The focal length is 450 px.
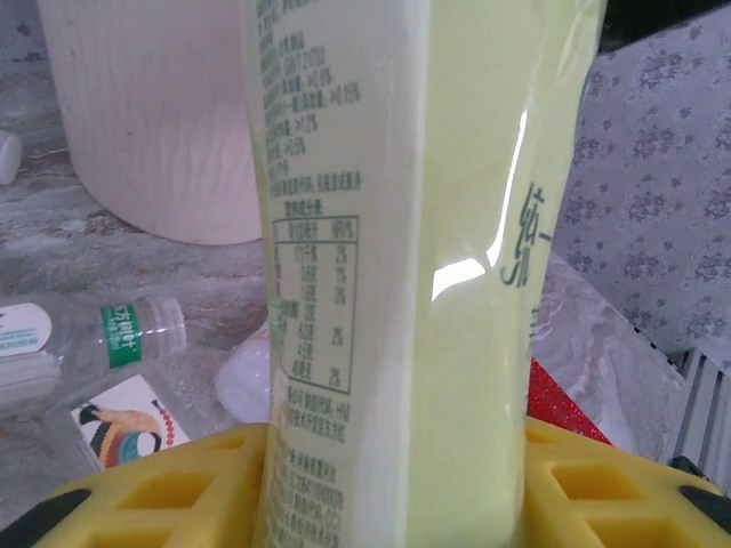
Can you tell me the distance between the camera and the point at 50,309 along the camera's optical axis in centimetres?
25.6

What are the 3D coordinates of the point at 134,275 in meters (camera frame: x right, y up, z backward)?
(-0.187, -0.001, -0.352)

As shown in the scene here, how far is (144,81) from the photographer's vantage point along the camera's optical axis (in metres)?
0.265

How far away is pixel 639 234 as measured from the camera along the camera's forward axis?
2.043ft

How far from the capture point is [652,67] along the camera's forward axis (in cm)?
53.9

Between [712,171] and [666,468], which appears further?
[712,171]

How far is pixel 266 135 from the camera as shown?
64 millimetres

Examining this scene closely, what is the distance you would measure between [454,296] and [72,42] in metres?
0.322

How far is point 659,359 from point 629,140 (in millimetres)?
289

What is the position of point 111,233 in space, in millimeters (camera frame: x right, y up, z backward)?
(-213, 34, -365)

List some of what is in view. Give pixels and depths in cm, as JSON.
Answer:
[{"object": "bottle", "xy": [423, 285], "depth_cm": 5.3}]

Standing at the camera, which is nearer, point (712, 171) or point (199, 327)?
point (199, 327)

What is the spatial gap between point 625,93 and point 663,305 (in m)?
0.300

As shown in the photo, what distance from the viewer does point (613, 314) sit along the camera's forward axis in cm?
59.8

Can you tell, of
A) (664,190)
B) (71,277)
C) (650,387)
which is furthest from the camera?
(664,190)

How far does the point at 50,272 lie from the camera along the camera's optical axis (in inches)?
12.84

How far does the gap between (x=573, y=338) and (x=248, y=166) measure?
0.422m

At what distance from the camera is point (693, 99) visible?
52.6cm
